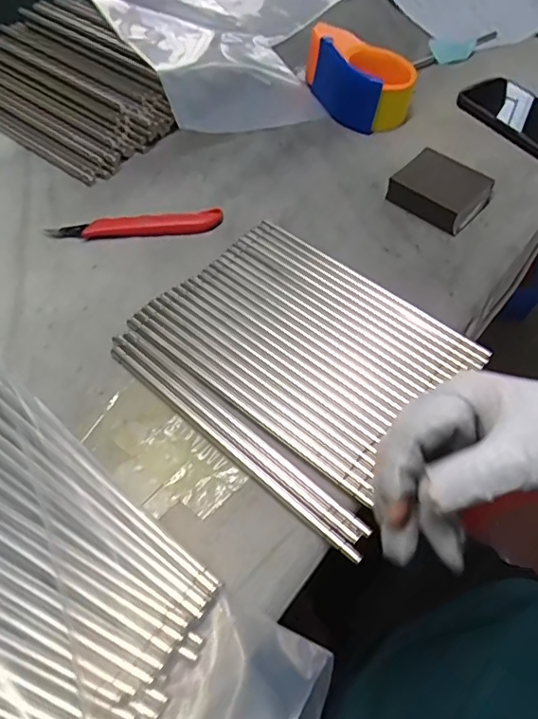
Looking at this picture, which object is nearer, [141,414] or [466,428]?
[466,428]

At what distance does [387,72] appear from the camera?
577mm

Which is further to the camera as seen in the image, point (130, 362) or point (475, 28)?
point (475, 28)

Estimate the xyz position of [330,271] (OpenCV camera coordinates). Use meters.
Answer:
(0.052, -0.075, 0.455)

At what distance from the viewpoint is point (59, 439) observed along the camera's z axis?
35.5 cm

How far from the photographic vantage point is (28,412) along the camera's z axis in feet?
1.194

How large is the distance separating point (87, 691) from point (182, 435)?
6.11 inches

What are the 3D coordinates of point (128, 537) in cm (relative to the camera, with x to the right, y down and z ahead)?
(-8.4, 10.7, 32.0)

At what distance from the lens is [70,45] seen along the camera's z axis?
59.0cm

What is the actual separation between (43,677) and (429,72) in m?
0.693

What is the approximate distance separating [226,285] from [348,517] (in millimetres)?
213

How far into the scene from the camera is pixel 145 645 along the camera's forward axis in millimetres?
283

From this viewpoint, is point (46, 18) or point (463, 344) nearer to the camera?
point (463, 344)

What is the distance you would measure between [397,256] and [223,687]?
355 mm

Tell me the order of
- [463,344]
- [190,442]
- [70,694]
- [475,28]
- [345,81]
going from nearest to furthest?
[70,694] → [190,442] → [463,344] → [345,81] → [475,28]

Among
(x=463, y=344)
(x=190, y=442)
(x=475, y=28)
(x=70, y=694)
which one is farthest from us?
(x=475, y=28)

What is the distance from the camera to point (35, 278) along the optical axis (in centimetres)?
43.8

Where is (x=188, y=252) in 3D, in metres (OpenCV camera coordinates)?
(-0.070, -0.093, 0.466)

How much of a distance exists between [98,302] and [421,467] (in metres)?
0.295

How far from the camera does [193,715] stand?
27.7cm

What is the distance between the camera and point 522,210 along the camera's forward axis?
522 mm

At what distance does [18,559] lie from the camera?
1.006 ft

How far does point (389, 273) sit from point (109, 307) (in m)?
0.238
